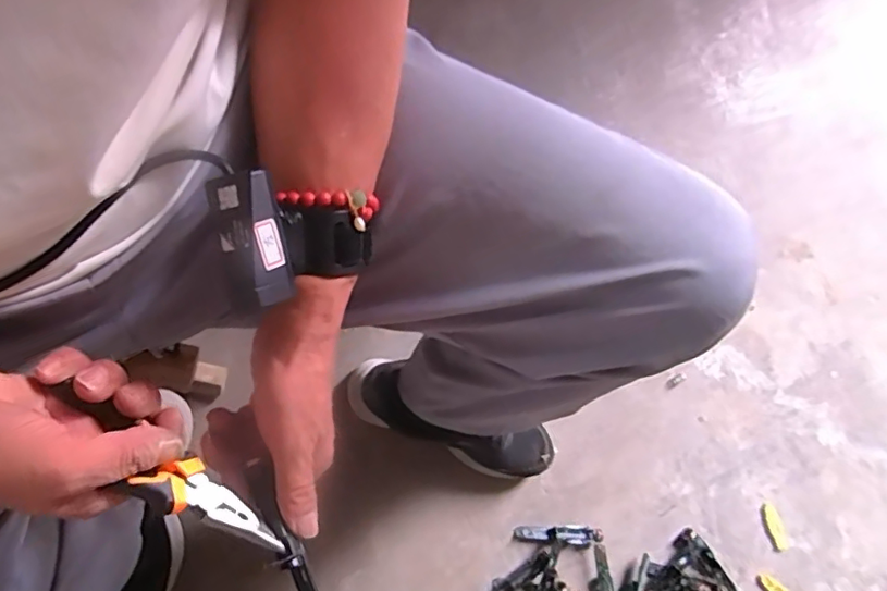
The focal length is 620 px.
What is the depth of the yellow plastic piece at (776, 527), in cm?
82.7
